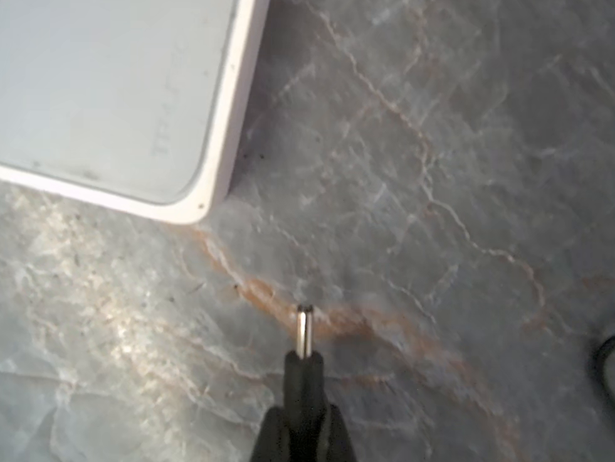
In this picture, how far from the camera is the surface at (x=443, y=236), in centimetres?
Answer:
10.3 centimetres
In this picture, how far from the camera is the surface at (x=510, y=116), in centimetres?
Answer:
9.8 centimetres
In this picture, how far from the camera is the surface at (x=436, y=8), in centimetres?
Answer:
9.3 centimetres
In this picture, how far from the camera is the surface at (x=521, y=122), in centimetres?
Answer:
9.9 centimetres
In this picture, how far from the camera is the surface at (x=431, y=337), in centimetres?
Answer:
10.7 centimetres
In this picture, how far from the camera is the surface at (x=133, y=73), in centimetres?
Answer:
7.4 centimetres
